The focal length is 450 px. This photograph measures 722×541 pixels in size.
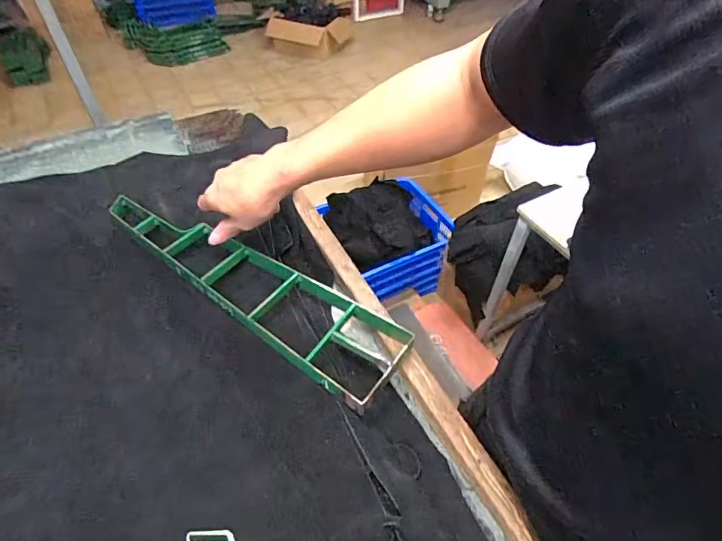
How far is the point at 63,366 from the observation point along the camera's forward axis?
0.520m

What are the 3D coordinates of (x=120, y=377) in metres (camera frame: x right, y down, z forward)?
(-0.279, 0.125, 0.521)

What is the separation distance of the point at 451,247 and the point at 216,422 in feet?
3.887

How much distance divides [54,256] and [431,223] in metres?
1.497

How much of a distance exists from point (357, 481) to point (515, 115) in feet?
1.202

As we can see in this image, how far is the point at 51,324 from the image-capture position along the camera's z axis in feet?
1.829

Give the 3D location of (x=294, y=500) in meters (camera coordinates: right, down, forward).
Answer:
(-0.065, 0.223, 0.434)

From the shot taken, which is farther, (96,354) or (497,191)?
(497,191)

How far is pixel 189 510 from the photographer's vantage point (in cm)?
42.3

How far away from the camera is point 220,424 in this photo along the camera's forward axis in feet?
1.593

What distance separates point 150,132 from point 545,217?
925mm

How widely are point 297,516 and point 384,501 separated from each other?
0.084 metres

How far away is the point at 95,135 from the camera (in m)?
0.829

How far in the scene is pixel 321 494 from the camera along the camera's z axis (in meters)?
0.438

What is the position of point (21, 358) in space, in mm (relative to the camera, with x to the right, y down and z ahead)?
(-390, 101, 515)

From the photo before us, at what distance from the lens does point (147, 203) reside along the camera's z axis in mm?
700

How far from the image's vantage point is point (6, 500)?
0.414 m

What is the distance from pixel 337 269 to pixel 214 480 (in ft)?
1.016

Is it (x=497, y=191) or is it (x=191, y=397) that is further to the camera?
(x=497, y=191)

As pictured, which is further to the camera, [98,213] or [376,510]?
[98,213]

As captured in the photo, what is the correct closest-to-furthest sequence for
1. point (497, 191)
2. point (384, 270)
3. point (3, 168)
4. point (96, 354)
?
point (96, 354)
point (3, 168)
point (384, 270)
point (497, 191)

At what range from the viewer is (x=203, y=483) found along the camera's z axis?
17.34 inches

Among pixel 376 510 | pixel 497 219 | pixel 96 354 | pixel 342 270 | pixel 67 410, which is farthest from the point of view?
pixel 497 219
